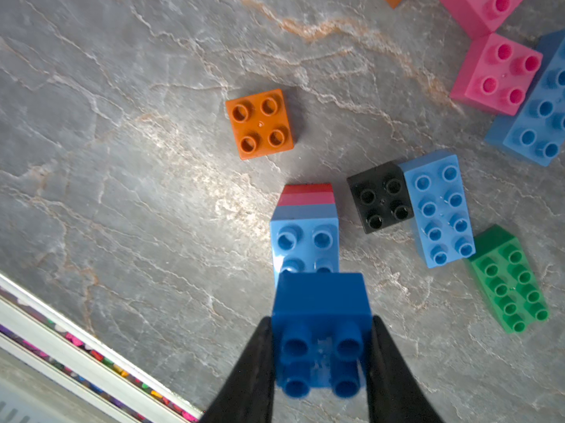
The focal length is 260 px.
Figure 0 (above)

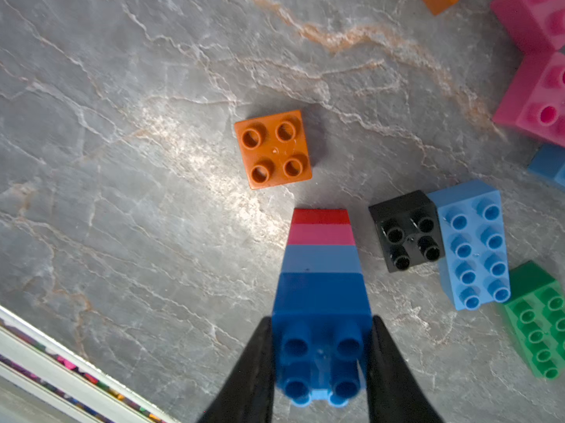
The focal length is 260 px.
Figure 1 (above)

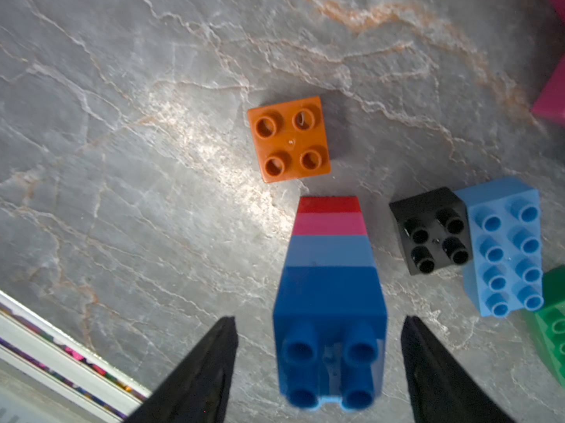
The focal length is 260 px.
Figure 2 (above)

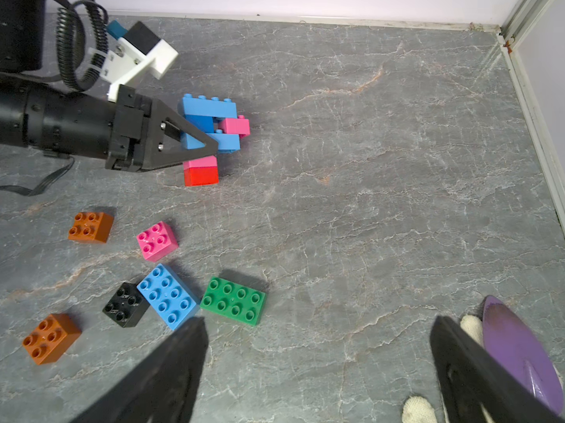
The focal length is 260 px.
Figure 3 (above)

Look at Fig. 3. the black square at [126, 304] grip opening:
3.7 centimetres.
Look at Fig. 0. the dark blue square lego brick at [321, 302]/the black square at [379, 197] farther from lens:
The black square.
